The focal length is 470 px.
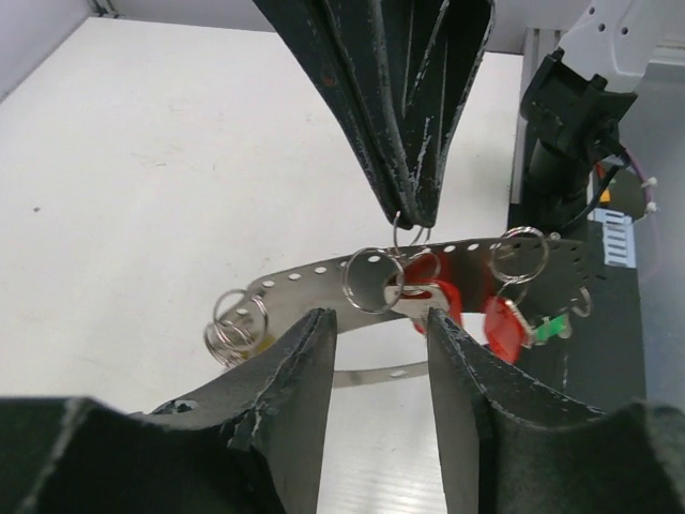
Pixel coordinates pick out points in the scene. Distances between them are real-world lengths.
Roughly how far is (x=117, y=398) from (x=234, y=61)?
47.6 centimetres

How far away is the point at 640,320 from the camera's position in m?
0.40

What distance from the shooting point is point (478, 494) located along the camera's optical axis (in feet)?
0.22

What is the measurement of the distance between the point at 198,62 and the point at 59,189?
25.9 centimetres

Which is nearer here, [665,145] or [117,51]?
[665,145]

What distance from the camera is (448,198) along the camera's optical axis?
50.0 centimetres

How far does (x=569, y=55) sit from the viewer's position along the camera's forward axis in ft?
1.23

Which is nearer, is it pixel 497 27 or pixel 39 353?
pixel 39 353

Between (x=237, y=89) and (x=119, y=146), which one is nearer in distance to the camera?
(x=119, y=146)

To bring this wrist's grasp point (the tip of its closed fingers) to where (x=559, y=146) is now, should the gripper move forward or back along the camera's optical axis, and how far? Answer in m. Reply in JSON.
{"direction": "forward", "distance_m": 0.257}

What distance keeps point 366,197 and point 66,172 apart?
361 millimetres

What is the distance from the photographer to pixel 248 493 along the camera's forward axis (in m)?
0.06

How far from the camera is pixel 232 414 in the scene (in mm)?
69

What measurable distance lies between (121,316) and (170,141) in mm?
236

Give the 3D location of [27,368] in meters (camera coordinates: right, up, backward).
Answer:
(-0.286, -0.102, -0.445)

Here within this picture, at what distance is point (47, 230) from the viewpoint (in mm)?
533

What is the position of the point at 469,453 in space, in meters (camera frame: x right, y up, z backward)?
(0.021, -0.032, -0.073)

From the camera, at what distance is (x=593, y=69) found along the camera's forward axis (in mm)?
364

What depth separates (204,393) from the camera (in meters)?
0.08

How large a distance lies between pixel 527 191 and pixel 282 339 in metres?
0.44

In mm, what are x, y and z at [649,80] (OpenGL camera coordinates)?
(410, 236, -584)

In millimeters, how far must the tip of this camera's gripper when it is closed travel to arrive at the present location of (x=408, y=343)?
279

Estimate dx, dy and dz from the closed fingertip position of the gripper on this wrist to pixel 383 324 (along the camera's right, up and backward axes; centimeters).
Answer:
(2.7, -4.3, -28.0)

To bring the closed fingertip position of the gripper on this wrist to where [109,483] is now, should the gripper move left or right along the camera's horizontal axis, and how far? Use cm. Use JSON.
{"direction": "left", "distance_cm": 3.0}

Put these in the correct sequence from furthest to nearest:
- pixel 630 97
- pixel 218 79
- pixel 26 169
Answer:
pixel 218 79 > pixel 26 169 > pixel 630 97

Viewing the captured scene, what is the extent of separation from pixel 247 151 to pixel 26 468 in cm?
56.4

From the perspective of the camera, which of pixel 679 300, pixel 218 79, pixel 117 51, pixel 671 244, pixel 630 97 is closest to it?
pixel 630 97
